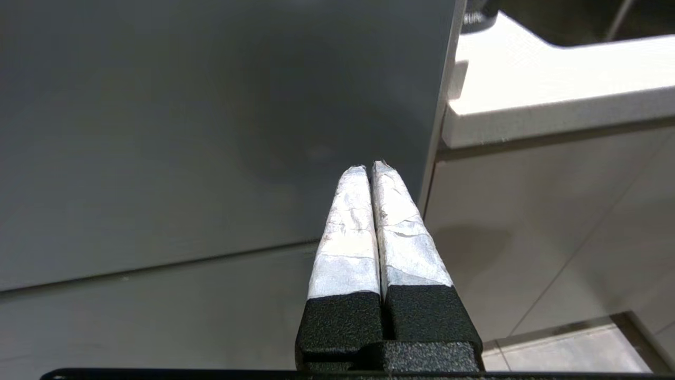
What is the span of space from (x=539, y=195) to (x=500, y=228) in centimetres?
7.2

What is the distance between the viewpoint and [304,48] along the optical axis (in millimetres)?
171

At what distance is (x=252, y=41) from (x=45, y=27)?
0.09 metres

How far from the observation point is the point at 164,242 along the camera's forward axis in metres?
0.25

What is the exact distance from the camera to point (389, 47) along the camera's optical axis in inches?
6.90

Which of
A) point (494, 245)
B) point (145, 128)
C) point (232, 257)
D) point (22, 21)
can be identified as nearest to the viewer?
point (22, 21)

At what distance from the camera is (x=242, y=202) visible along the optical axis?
0.23 meters

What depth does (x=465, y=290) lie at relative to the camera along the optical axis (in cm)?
63.1

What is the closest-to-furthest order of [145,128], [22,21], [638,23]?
[22,21], [145,128], [638,23]

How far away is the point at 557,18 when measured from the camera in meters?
0.78

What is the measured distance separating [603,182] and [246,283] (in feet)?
1.61

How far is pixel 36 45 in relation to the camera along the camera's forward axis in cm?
15.0

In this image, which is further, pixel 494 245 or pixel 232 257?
pixel 494 245

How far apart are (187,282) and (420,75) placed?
0.24m

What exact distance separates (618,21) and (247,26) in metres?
1.01

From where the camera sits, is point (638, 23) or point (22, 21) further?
point (638, 23)

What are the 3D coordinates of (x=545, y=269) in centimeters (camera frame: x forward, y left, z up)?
(64.0, -38.9, -13.9)

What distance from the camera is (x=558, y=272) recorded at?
2.166ft

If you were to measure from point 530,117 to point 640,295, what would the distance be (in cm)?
83.0

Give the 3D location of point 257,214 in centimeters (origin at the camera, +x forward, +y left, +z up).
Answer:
(24.5, 5.8, -1.3)

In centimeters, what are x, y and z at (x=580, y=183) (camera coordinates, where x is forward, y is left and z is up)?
(46.3, -33.0, 1.6)

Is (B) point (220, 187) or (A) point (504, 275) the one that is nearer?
(B) point (220, 187)

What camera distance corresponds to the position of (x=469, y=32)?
0.43 metres
